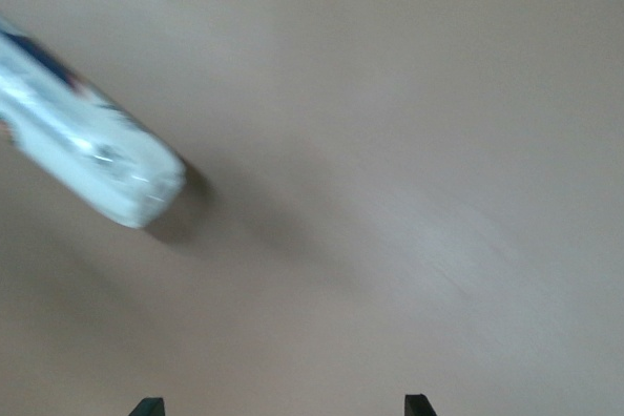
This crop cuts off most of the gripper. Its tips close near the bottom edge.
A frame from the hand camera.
gripper lateral delta to the can seen at [74, 137] ... 0.170 metres left
the can seen at [74, 137] forward distance from tips along the tool axis ... 0.162 metres
the can seen at [74, 137] vertical alignment error from the tool axis, hand camera ... 0.131 metres up
